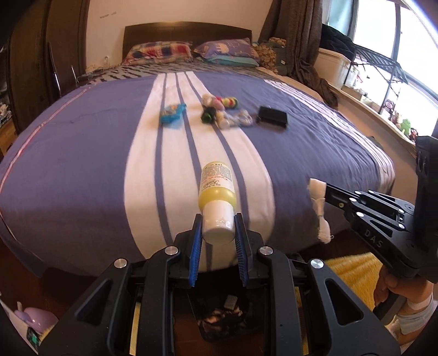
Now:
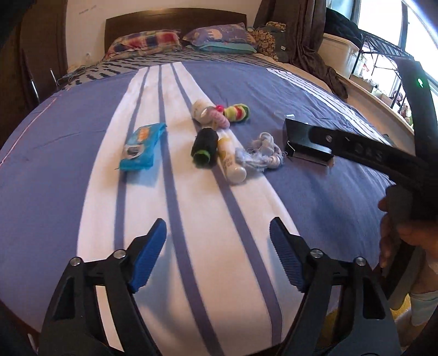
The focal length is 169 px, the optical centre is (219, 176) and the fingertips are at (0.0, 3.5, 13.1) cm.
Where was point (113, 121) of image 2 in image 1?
[147, 104]
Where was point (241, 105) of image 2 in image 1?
[232, 98]
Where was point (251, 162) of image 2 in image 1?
[232, 119]
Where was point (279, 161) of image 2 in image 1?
[250, 122]
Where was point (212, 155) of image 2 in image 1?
[212, 118]
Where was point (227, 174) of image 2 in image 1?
[219, 125]
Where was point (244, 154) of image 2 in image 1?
[229, 115]
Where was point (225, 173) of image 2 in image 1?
[218, 125]
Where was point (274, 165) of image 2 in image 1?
[246, 124]
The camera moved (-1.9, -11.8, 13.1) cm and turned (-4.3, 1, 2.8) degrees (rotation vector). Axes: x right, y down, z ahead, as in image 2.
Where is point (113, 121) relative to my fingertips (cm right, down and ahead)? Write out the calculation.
In image 1: (147, 104)
Lens distortion: too large to triangulate
Depth by eye ≈ 25.1 cm
Right of the camera ≈ -19.3 cm
Down from the camera ≈ -10.0 cm
From the fingertips = (right, down, depth) − fingertips = (-19.3, -10.0, 25.1) − (0.0, 3.5, 13.1) = (-19.3, -13.5, 12.0) cm
Between the fingers? no
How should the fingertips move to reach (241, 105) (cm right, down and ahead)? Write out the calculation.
In image 1: (232, 98)
Lens distortion: too large to triangulate
Depth by eye ≈ 25.6 cm
Right of the camera ≈ 3.5 cm
Down from the camera ≈ -11.6 cm
From the fingertips = (right, down, depth) − fingertips = (3.5, -11.6, 25.6) − (0.0, 3.5, 13.1) = (3.5, -15.1, 12.5) cm
Between the fingers? no
